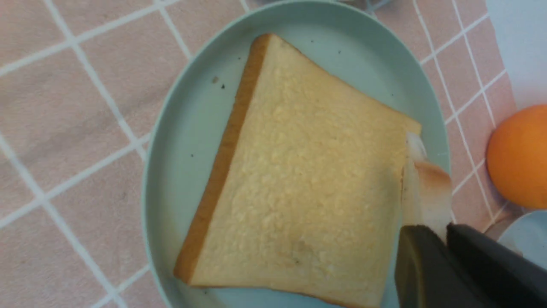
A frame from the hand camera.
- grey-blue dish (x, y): (528, 235)
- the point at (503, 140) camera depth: 299mm
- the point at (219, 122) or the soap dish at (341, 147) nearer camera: No soap dish visible
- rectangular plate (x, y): Rectangular plate not found
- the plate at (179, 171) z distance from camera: 183mm
